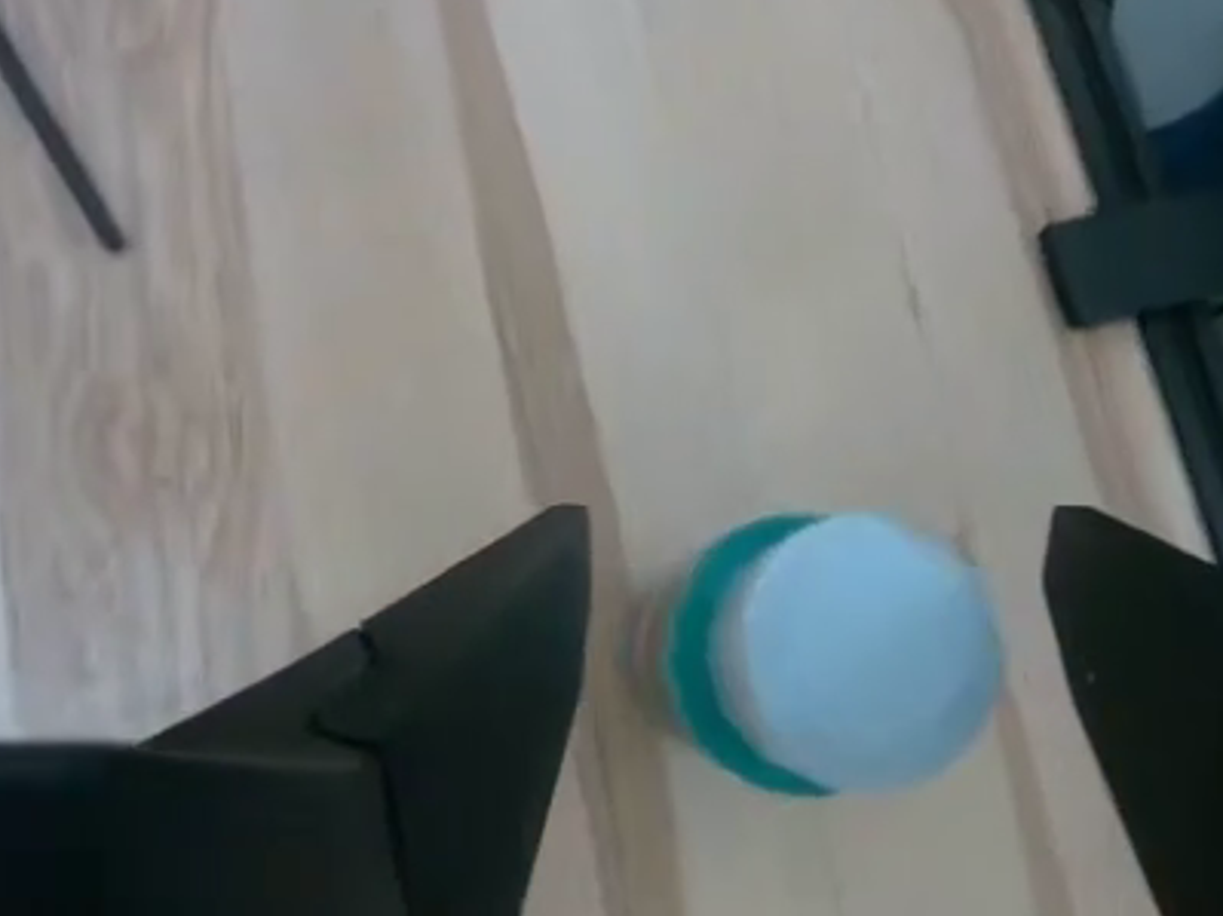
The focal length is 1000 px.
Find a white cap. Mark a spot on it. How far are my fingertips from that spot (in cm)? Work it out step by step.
Where the fingertips would meet: pixel (840, 554), depth ≈ 11.0 cm
White cap: pixel (853, 632), depth ≈ 10.1 cm
Forward = object depth - fingertip depth = 10.1 - 11.0 = -0.9 cm
Right of the fingertips ≈ 0.1 cm
Down from the fingertips ≈ 0.6 cm
Distance = √(forward² + right² + down²) = √((-0.9)² + 0.1² + 0.6²) = 1.1 cm
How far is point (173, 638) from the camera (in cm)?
17.5
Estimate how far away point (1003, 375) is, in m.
0.223
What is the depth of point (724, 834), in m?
0.185
